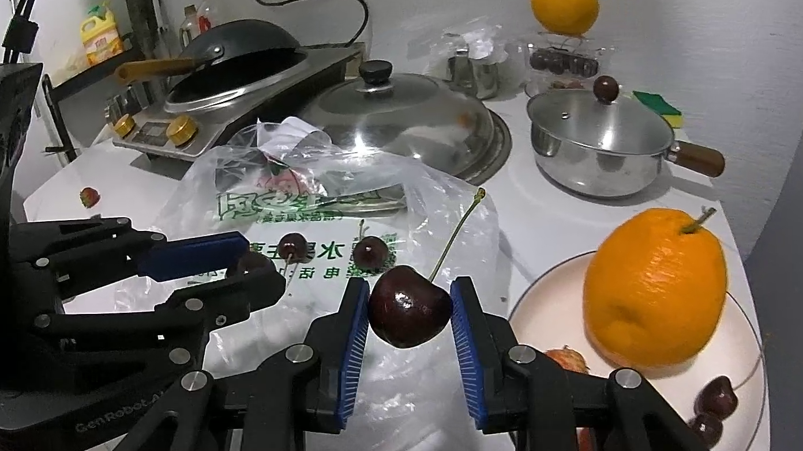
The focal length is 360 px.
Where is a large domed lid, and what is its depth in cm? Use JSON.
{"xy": [402, 122], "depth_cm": 37.5}
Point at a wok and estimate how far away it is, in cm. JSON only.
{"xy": [252, 40], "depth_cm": 56.2}
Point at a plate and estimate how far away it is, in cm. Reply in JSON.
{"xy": [552, 307], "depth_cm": 21.2}
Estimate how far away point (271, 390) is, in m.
0.063
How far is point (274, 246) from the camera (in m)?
0.312
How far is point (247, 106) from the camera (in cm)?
41.5
